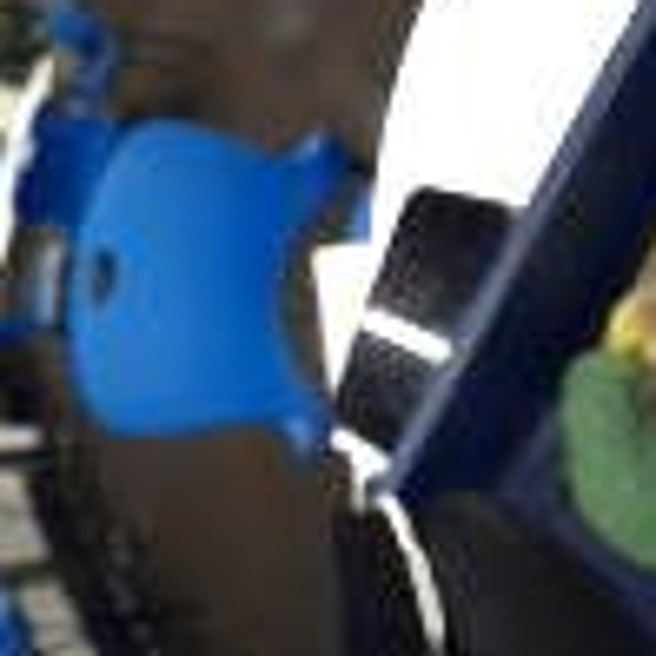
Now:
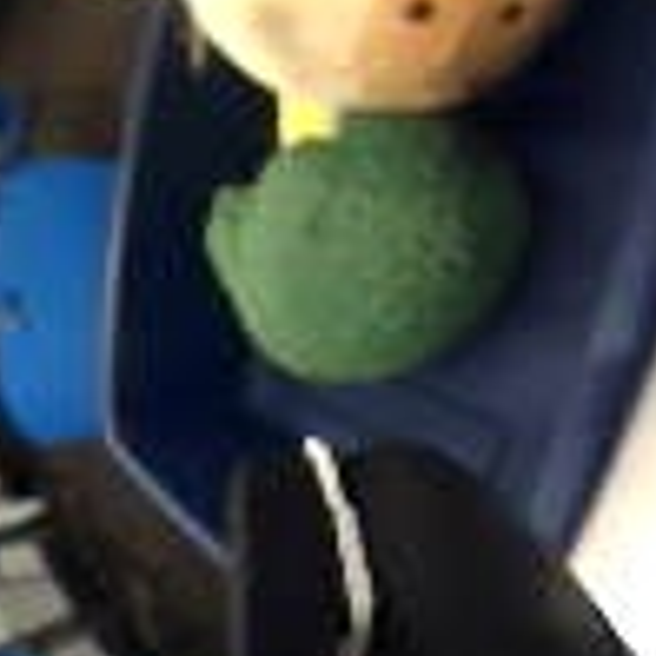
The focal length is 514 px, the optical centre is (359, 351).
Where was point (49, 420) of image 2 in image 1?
[125, 404]
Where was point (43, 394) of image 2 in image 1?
[123, 374]
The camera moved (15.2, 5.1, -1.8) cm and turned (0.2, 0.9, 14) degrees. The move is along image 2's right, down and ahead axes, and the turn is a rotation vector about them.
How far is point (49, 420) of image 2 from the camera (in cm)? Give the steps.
Same point in image 1: (125, 404)
Lens distortion: too large to triangulate
Depth by eye ~ 68.6 cm
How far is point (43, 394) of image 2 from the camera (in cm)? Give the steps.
Same point in image 1: (123, 374)
Lens distortion: too large to triangulate
Depth by eye ~ 68.9 cm
